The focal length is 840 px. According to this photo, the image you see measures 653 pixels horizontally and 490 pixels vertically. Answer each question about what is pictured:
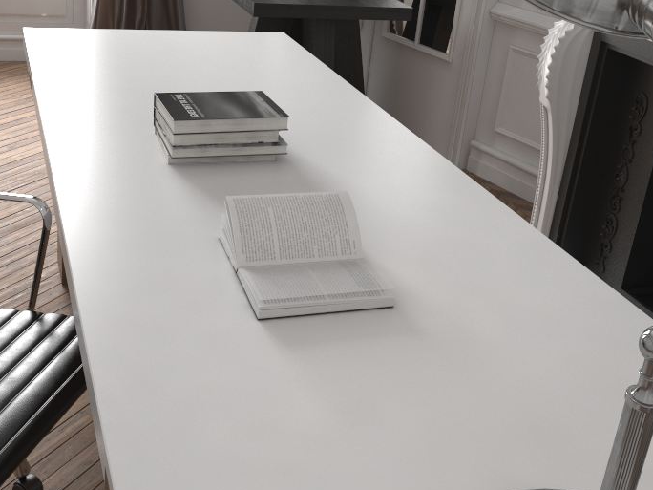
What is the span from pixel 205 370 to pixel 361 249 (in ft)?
1.35

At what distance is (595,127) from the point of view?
297 cm

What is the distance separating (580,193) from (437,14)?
4.42 feet

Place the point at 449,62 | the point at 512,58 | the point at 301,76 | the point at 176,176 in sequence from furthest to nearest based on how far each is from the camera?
the point at 449,62, the point at 512,58, the point at 301,76, the point at 176,176

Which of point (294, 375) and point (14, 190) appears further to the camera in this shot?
point (14, 190)

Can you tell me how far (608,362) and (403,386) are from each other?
34 cm

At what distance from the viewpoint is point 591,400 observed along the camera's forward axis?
1.19 meters

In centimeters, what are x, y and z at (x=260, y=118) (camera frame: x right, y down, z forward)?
(-14, -27, 182)

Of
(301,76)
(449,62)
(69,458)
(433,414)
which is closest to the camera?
(433,414)

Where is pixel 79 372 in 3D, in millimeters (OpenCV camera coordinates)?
(-416, 214, 1454)

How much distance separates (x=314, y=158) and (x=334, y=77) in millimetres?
706

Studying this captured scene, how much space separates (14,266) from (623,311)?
2085mm

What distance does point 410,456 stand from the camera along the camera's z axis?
3.45 feet

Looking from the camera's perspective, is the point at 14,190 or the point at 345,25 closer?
the point at 14,190

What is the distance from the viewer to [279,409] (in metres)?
1.11

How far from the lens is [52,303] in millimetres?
2663

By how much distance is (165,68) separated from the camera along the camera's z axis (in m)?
2.46

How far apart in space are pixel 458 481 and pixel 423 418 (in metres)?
0.12

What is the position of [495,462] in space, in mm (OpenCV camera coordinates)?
(206, 265, 1056)

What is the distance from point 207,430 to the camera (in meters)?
1.06

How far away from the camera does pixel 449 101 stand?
4.04 m

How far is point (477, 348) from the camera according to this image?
128 centimetres

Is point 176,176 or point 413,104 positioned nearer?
point 176,176
